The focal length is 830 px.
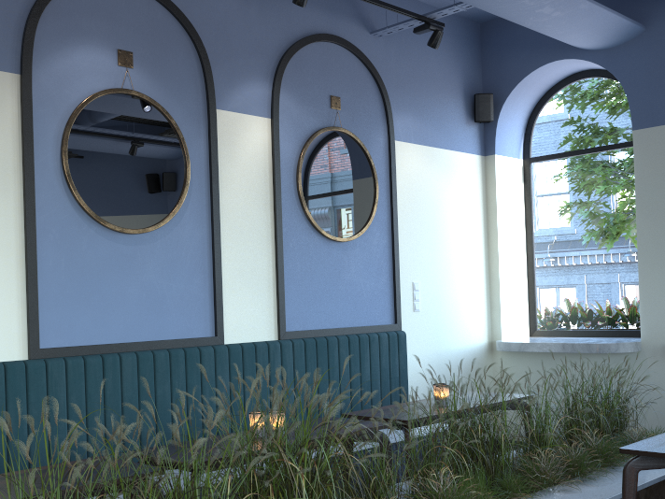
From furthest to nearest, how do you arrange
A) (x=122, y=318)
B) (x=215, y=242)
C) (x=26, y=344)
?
(x=215, y=242) → (x=122, y=318) → (x=26, y=344)

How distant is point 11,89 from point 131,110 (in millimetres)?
720

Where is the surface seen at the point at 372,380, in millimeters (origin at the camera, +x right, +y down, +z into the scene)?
(300, 992, 6219)

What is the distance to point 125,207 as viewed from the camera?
16.1 ft

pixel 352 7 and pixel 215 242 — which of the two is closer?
pixel 215 242

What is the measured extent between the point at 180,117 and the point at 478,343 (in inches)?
139

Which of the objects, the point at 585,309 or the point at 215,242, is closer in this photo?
the point at 215,242

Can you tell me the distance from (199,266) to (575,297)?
12.5 ft

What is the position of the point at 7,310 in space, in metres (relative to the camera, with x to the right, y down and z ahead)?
(-1.71, 0.32, 4.36)

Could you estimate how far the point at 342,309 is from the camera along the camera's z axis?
6155 millimetres

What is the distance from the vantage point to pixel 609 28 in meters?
6.38

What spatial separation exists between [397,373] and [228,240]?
1857mm

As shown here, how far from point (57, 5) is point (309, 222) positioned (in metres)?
2.21

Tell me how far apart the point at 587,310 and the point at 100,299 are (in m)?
4.50

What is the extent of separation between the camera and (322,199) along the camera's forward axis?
239 inches

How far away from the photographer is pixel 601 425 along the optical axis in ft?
15.4

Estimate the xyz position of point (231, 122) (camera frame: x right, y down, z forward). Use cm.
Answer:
(-67, -83, 553)

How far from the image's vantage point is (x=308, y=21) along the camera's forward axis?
611 cm

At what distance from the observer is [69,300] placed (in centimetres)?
461

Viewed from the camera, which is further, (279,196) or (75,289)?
(279,196)

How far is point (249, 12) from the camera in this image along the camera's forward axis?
571 cm

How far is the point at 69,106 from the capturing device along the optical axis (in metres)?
4.70

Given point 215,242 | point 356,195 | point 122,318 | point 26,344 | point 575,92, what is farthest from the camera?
point 575,92
